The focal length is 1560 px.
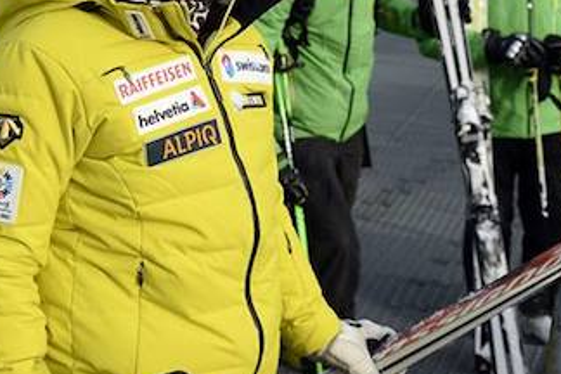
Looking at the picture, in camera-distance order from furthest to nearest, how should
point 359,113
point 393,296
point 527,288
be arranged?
point 393,296
point 359,113
point 527,288

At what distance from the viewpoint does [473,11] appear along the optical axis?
5.38 m

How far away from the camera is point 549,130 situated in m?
5.55

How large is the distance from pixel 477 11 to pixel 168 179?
305cm

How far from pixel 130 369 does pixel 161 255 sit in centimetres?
20

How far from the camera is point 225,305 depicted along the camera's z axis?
2639 mm

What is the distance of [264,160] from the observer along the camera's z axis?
274 centimetres

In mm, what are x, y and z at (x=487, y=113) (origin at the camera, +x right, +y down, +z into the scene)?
(712, -253, 5338)

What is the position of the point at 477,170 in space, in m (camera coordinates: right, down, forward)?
(0.67, -0.06, 5.33)

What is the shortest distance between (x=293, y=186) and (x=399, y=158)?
12.1ft

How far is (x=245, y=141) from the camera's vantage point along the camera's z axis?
2.67 meters

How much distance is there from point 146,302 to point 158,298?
0.02m

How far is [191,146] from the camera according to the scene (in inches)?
101

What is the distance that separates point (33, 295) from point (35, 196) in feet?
0.52

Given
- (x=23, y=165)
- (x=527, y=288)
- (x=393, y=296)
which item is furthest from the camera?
(x=393, y=296)

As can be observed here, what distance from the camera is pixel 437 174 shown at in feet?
26.3

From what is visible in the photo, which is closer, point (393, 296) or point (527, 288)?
point (527, 288)

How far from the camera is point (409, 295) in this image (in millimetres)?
6277

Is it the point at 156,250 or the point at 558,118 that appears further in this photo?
the point at 558,118

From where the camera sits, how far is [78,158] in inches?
98.7

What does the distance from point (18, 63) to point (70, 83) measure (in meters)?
0.09

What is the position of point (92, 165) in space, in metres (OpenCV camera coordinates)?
(-0.30, -0.04, 2.51)
